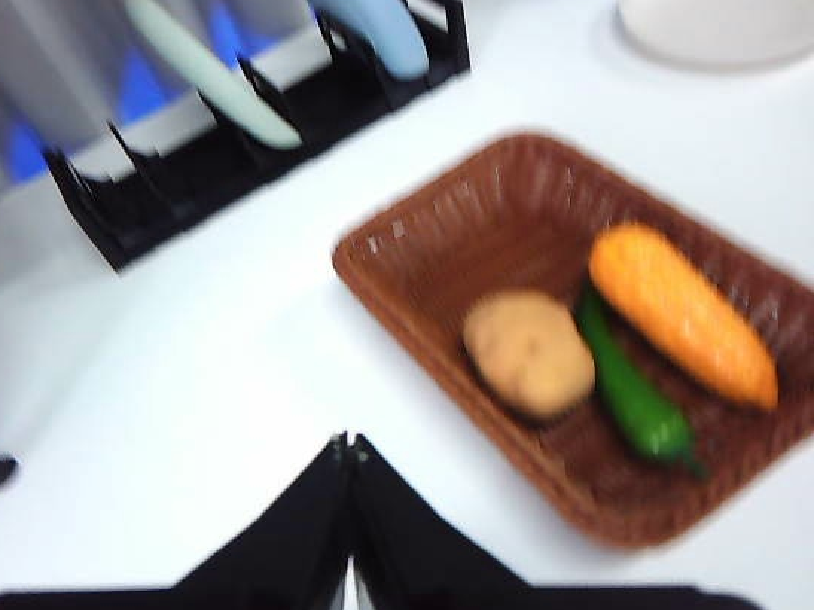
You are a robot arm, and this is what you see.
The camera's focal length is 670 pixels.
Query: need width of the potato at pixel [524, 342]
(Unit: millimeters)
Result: 60 mm
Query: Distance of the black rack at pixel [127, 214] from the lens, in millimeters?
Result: 656 mm
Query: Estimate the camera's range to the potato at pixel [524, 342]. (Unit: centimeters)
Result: 39 cm
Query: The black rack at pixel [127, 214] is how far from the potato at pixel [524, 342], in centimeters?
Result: 43 cm
